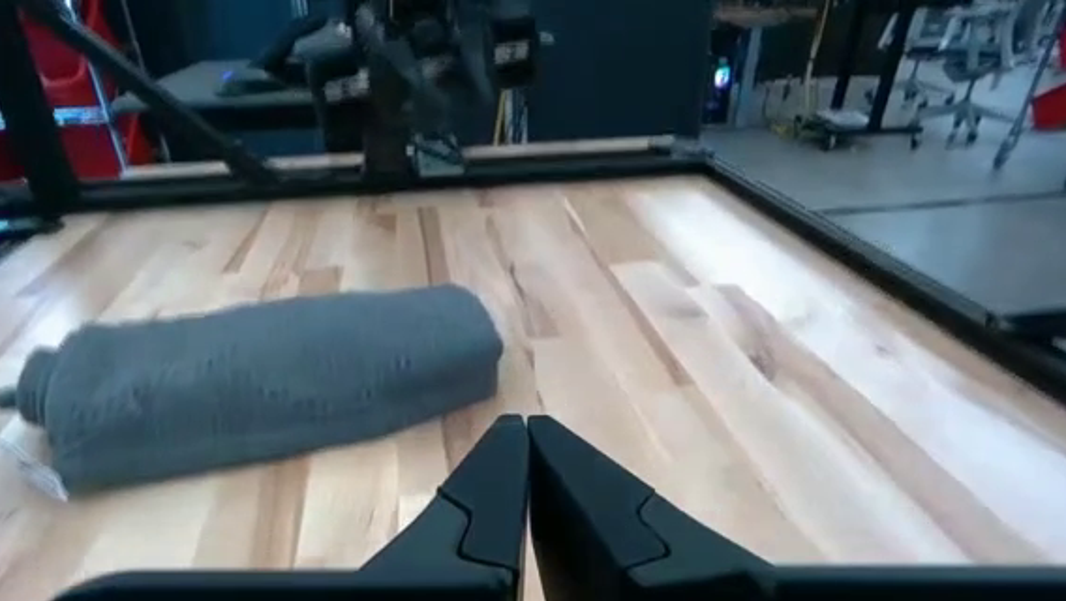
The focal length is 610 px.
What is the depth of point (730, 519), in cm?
26.7
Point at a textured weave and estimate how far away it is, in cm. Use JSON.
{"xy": [167, 397], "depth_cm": 29.8}
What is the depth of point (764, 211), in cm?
59.8
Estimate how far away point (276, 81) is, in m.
1.039
